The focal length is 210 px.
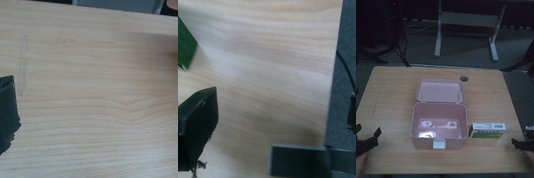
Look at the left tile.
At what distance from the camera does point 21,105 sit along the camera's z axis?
215mm

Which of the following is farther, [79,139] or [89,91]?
[89,91]

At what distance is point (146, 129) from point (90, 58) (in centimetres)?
13.9

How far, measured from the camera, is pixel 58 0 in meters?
1.401

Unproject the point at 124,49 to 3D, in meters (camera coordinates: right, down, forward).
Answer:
(0.060, -0.067, 0.349)

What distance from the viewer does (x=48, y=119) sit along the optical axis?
0.206 meters

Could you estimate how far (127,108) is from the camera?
237 millimetres

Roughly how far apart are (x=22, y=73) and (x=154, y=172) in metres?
0.181

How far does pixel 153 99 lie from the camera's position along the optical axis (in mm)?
257

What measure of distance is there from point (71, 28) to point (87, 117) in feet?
0.730

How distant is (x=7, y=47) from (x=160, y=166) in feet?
0.813

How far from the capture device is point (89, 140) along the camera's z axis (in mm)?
194

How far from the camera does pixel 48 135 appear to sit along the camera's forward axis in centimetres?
19.1

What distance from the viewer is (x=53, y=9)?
448 millimetres

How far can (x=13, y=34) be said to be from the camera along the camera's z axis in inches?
12.87

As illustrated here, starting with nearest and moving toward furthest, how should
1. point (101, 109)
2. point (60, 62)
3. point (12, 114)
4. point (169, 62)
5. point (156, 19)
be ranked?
point (12, 114) → point (101, 109) → point (60, 62) → point (169, 62) → point (156, 19)

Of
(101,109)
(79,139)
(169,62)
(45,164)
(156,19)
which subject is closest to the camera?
(45,164)

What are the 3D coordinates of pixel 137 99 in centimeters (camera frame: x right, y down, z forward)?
(5.9, 1.3, 25.2)

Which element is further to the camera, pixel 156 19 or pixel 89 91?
pixel 156 19

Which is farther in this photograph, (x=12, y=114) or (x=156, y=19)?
(x=156, y=19)

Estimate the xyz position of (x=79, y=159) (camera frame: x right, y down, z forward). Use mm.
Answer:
(-8, 59, 177)

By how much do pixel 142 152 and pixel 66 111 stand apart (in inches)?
3.34

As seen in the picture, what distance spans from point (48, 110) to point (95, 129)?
0.052 metres
